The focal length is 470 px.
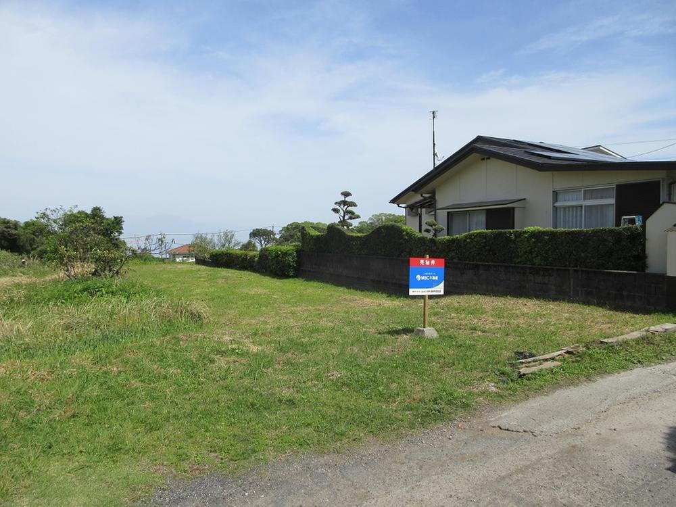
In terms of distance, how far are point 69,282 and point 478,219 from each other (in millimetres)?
12822

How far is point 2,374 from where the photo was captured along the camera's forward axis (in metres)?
5.28

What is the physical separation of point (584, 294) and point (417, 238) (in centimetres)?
592

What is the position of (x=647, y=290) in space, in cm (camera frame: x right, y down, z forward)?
(566, 67, 862)

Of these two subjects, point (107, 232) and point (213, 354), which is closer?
point (213, 354)

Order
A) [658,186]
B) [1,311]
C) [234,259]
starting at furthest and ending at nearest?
[234,259] → [658,186] → [1,311]

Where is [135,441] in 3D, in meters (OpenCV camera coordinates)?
(-1.65, 1.53, 3.84)

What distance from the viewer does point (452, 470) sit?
3344mm

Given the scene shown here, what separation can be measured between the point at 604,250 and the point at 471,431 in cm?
730

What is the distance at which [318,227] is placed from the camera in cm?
2766

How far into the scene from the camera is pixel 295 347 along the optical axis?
6844 mm

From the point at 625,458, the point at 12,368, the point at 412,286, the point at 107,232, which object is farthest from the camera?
the point at 107,232

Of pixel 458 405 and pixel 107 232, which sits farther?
pixel 107 232

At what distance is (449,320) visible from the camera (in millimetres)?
8820

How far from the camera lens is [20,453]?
359 cm

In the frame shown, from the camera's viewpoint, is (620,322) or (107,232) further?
(107,232)

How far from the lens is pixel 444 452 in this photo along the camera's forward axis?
363 centimetres

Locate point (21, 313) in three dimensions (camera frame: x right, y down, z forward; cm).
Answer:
(-614, 116, 914)

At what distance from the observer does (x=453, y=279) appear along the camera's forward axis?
13508 millimetres

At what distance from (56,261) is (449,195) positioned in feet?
45.4

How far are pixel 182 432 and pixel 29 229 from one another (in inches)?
1499

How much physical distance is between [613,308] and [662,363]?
147 inches

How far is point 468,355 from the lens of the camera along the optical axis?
6117 millimetres
